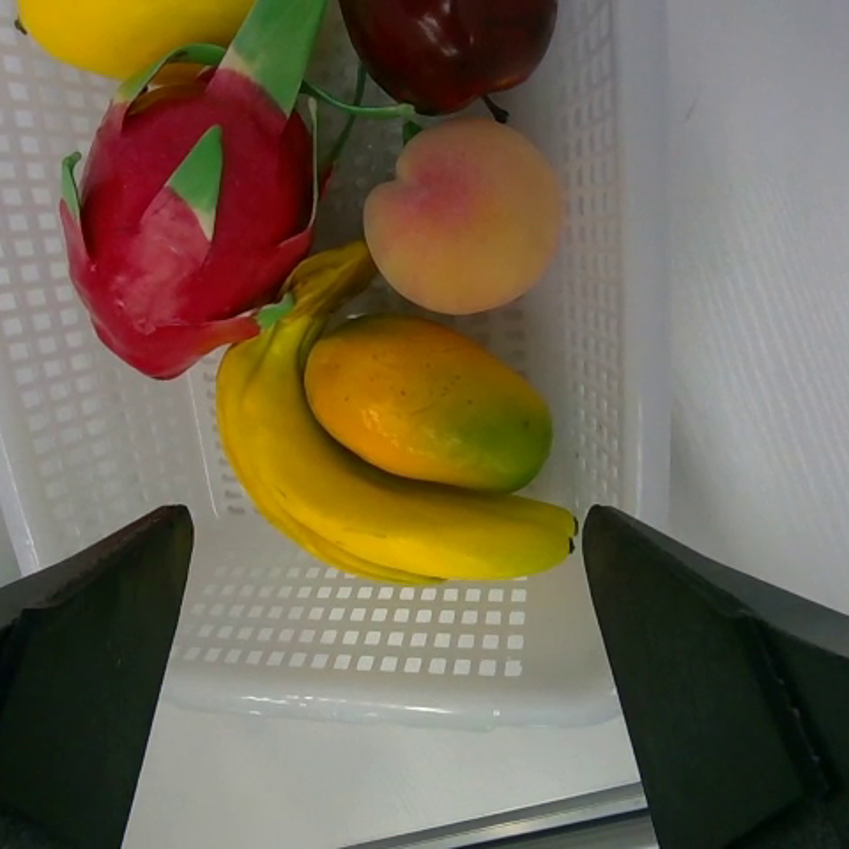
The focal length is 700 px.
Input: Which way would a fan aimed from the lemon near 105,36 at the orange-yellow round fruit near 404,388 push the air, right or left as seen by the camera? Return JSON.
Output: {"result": "right"}
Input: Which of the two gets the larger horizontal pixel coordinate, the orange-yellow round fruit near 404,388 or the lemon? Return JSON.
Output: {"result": "the orange-yellow round fruit"}
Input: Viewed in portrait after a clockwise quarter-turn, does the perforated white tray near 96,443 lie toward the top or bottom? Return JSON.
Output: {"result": "top"}
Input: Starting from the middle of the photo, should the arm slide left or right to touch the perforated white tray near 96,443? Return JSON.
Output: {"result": "left"}
